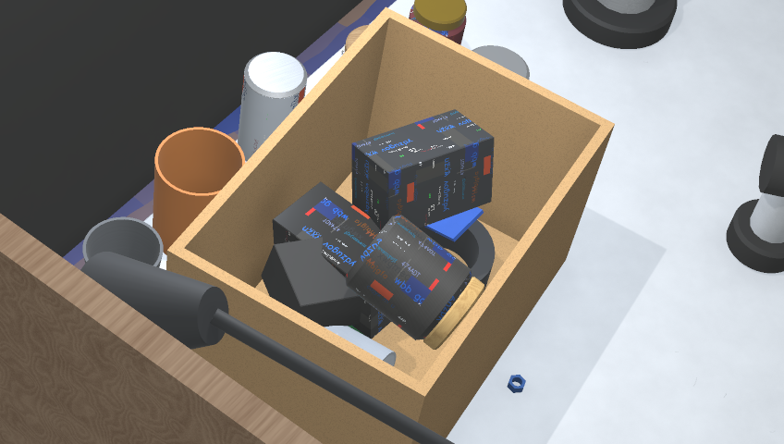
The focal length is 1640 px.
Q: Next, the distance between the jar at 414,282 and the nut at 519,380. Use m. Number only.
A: 0.26
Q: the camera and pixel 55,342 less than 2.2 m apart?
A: Yes
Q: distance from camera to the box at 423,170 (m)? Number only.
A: 1.52
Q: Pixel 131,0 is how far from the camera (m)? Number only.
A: 2.18
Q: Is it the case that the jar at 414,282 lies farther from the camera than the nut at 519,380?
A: No
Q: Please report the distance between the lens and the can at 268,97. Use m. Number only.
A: 1.69
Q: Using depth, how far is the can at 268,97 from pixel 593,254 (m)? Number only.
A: 0.39
